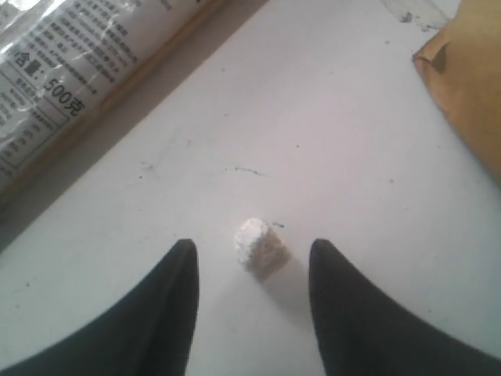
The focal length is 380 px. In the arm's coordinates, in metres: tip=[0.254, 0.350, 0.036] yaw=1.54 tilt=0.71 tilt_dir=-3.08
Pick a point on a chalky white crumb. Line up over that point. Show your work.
Chalky white crumb: at (261, 245)
Where the gripper would land: (257, 286)
Offset right in the image ≈ 0.003 m
Offset up in the image ≈ 0.013 m
Image right, in the arm's axes = (cos(yaw), sin(yaw)) = (cos(1.54), sin(1.54)) = (0.031, 1.000)
Image up, in the arm's axes = (-sin(yaw), cos(yaw)) = (-1.000, 0.031)
Move = offset right * image right + offset up * image up = 0.003 * (0.031, 1.000) + 0.013 * (-1.000, 0.031) = (-0.013, 0.003) m
New position = tip + move = (0.254, 0.350) + (-0.013, 0.003) = (0.241, 0.353) m
Distance to move = sqrt((-0.013)^2 + 0.003^2) = 0.013 m
Lined up before moving (within 0.02 m)? 0.013 < 0.02, so yes
